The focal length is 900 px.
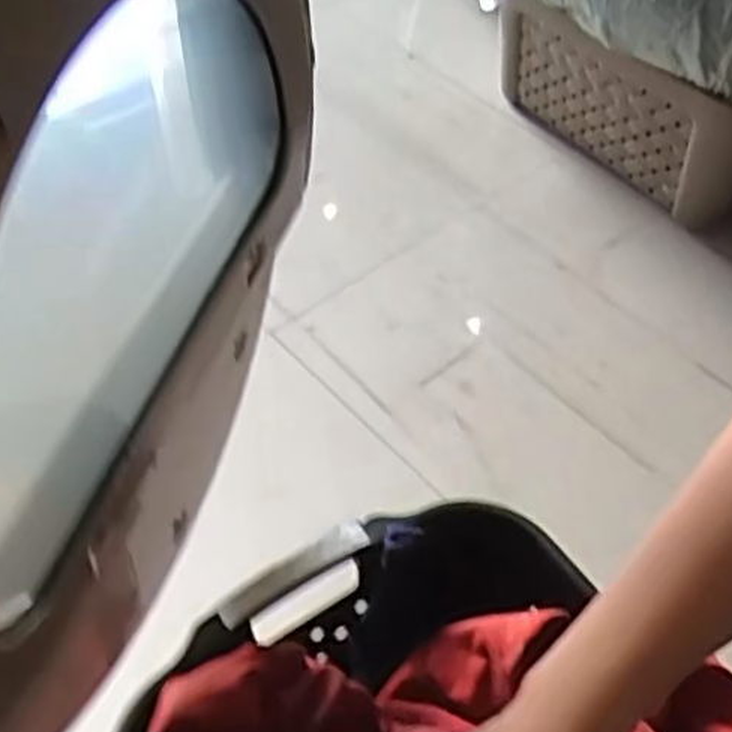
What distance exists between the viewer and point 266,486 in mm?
1067

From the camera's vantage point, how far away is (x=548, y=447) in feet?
3.662

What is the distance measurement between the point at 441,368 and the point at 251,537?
33.1 cm

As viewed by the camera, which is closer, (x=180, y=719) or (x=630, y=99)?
(x=180, y=719)

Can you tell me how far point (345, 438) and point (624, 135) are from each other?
0.657 meters

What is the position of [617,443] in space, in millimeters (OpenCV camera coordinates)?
(325, 99, 1165)

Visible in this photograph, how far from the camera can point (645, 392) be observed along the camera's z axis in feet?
3.844

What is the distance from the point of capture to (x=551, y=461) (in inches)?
43.32

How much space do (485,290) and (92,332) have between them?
0.664 metres

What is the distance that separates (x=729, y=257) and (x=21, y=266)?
3.389 feet

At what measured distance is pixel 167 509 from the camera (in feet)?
2.194

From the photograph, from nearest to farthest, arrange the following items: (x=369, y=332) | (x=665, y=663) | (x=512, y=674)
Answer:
(x=665, y=663)
(x=512, y=674)
(x=369, y=332)

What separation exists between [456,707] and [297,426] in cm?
50.5

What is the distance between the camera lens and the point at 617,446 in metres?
1.133

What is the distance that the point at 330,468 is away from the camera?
1.080 m

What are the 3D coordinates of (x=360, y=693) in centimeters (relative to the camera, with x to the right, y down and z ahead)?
(-0.3, 23.1, 65.8)

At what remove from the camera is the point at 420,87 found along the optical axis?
5.078 feet

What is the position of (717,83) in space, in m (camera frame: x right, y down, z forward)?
(0.456, -0.365, 1.129)

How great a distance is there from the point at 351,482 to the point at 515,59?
2.614 ft

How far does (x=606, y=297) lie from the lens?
134.4 cm

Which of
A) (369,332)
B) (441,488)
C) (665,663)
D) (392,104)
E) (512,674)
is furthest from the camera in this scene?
(392,104)

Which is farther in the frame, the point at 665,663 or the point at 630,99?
the point at 630,99

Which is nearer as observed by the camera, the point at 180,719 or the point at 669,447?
the point at 180,719
